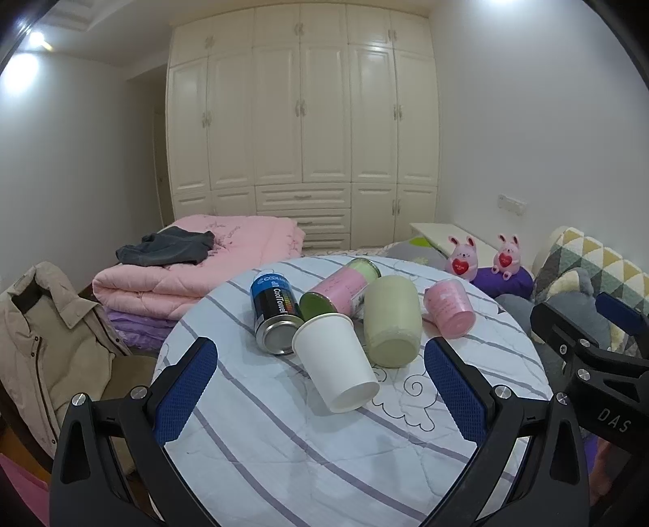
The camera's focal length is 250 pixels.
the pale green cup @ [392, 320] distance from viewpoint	26.2 cm
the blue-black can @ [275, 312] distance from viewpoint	28.2 cm
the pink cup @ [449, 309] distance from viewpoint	29.4 cm
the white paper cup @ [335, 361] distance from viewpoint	21.6 cm
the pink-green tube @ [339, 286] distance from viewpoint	33.0 cm
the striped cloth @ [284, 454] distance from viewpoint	17.1 cm
